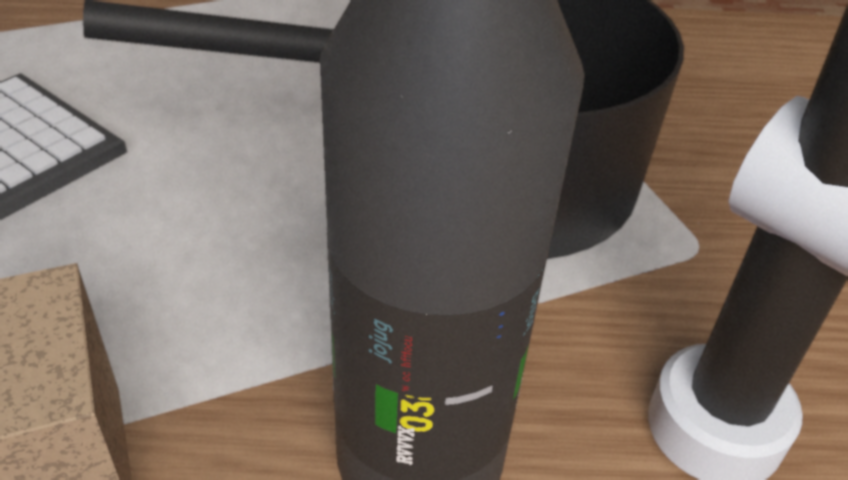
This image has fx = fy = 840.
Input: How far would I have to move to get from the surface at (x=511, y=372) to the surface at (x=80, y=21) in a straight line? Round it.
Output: approx. 57 cm
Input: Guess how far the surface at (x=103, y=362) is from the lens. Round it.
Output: approx. 41 cm
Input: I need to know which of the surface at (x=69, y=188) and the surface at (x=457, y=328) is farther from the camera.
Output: the surface at (x=69, y=188)
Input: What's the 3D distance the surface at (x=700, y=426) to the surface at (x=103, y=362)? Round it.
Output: approx. 29 cm
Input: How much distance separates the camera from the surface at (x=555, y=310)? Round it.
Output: approx. 52 cm
